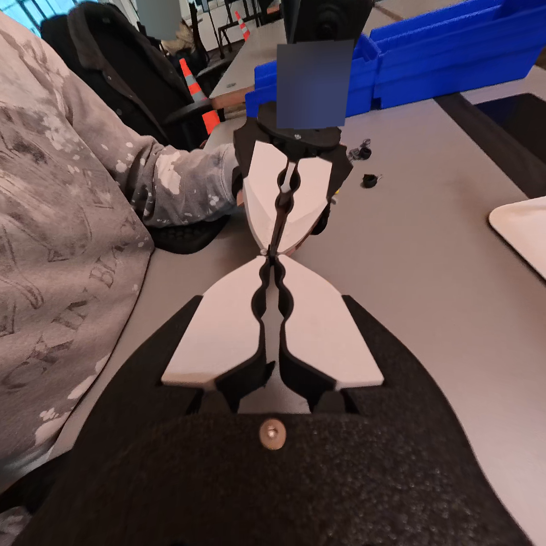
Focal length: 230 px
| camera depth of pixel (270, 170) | 167 millimeters |
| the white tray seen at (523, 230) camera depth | 261 millimeters |
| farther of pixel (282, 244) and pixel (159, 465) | Pixel (282, 244) |
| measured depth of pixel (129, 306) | 326 millimeters |
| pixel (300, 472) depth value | 44 millimeters |
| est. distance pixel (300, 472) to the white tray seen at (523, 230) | 364 millimeters |
